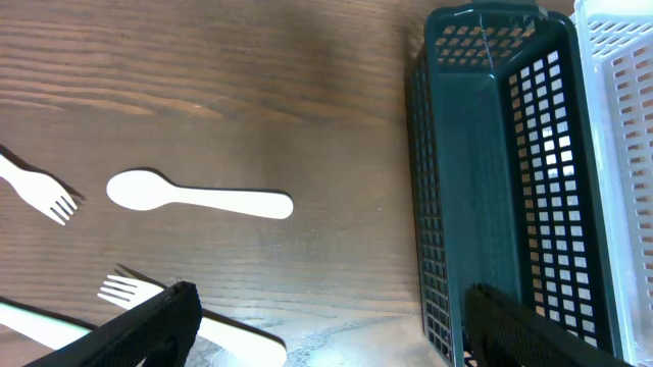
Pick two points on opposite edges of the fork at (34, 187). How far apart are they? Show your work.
True size ≈ 2.6 cm
Edge pixels: (26, 200), (43, 174)
Apparent size = √((43 − 26)² + (200 − 174)²) = 31 px
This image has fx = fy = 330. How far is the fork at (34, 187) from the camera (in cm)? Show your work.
Depth = focal length × true size / apparent size = 330 × 2.6 / 31 = 27.7 cm
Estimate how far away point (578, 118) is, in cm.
25.7
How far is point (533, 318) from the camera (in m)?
0.070
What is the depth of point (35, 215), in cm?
27.5
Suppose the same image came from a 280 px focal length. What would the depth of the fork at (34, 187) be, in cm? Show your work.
Depth = focal length × true size / apparent size = 280 × 2.6 / 31 = 23.5 cm
